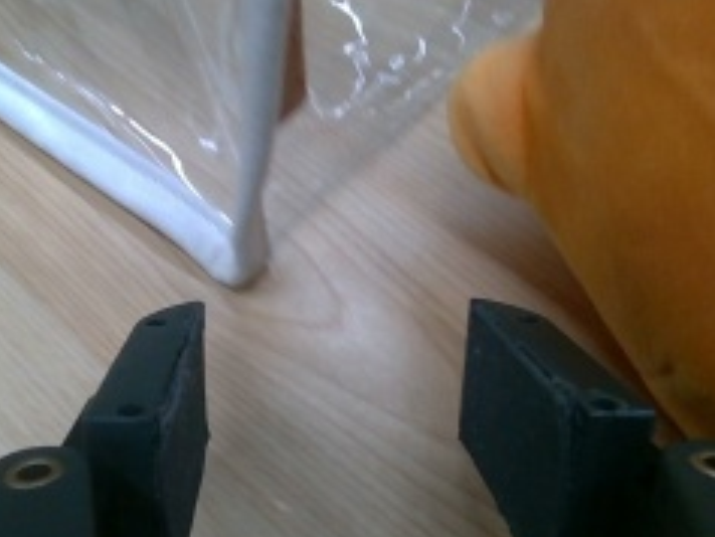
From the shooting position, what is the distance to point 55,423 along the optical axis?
4.21 inches

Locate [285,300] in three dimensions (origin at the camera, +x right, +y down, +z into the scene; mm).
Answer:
(-14, 6, 126)

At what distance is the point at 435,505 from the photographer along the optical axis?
0.355 ft

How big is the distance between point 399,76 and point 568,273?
2.52 inches

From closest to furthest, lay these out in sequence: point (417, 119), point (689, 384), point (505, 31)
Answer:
point (689, 384)
point (417, 119)
point (505, 31)

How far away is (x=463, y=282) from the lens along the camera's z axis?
0.440 ft

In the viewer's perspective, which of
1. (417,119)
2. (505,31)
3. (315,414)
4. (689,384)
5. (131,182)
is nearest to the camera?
(689,384)

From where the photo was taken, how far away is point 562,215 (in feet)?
0.363

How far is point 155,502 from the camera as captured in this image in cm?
6.3

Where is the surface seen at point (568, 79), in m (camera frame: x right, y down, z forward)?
(0.030, -0.027, 0.102)

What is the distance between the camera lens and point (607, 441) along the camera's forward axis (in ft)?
0.224

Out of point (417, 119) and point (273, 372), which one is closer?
point (273, 372)

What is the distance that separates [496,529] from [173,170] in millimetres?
96

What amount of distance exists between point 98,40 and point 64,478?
136mm

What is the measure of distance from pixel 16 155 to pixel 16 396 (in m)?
0.058

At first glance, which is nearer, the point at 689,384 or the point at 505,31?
the point at 689,384

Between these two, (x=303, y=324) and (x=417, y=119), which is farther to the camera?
(x=417, y=119)

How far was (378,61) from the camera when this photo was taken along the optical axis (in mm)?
168

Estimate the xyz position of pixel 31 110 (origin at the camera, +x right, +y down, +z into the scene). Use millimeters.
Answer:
(-75, -37, 145)

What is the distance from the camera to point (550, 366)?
0.076m

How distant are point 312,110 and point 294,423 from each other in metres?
0.077

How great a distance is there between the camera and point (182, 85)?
15.6 centimetres
